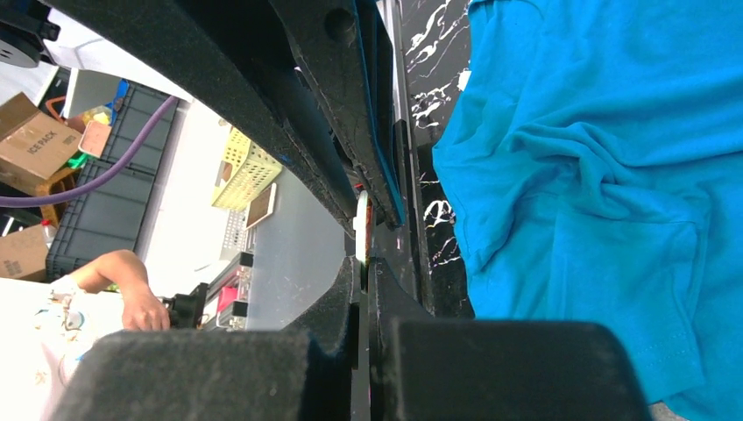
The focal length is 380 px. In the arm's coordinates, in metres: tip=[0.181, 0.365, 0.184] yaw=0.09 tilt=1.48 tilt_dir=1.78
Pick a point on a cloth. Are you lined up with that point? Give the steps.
Cloth: at (589, 157)
Spot straight below the gripper: (570, 323)
Error right in the image ~ 0.063 m
Error up in the image ~ 0.059 m
Image right, in the arm's axes = (cos(yaw), sin(yaw)) = (cos(0.09), sin(0.09)) = (0.996, 0.090)
Image up, in the arm's axes = (-sin(yaw), cos(yaw)) = (-0.090, 0.996)
Move = error right * image right + error up * image up = 0.063 * (0.996, 0.090) + 0.059 * (-0.090, 0.996) = (0.057, 0.064) m
New position = tip + move = (0.181, 0.365) + (0.057, 0.064) = (0.238, 0.429) m
Distance to move = sqrt(0.057**2 + 0.064**2) = 0.086 m
Lined up (within 0.02 m)? 0.086 >= 0.02, so no
